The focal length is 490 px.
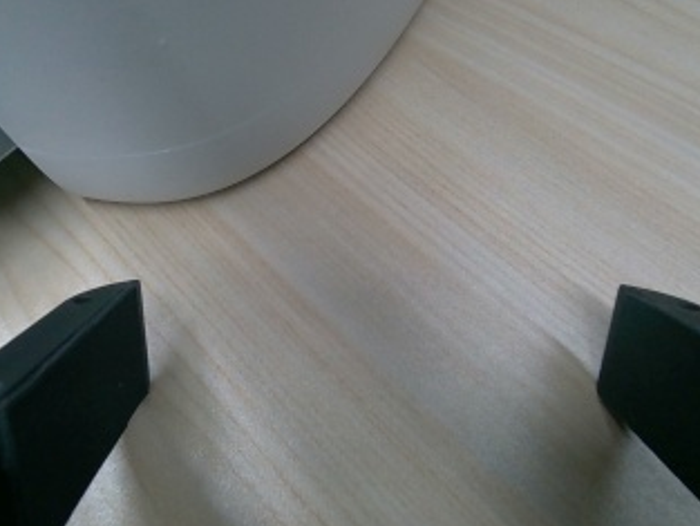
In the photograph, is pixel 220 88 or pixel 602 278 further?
pixel 602 278

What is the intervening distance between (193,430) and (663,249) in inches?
4.48

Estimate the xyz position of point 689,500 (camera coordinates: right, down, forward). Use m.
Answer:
(0.064, 0.045, 0.095)

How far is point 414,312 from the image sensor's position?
0.109 metres

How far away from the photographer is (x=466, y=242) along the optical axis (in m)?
0.117

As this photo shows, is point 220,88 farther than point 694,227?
No

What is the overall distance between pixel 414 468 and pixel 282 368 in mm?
33

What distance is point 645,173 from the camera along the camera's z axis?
0.128 meters

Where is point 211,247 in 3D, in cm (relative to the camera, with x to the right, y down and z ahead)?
(-3.3, -0.4, 11.4)

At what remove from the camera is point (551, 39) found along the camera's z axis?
0.150m

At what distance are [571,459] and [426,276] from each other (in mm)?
47

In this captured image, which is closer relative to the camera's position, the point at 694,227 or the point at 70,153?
the point at 70,153

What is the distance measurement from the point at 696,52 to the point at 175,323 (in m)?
0.166

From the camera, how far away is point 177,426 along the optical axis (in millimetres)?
96

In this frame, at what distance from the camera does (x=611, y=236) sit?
0.119m

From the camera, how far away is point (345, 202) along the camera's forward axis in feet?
0.396

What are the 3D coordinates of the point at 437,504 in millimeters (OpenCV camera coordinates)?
(16, 45, 92)

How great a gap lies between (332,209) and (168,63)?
0.168 feet

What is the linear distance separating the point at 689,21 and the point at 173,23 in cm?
15.9

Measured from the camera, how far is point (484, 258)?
11.6cm

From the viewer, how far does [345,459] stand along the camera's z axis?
3.72 inches
